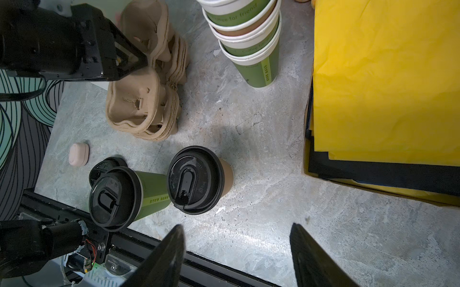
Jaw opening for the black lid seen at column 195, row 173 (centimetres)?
around 7.9 cm
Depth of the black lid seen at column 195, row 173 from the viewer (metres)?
around 0.213 m
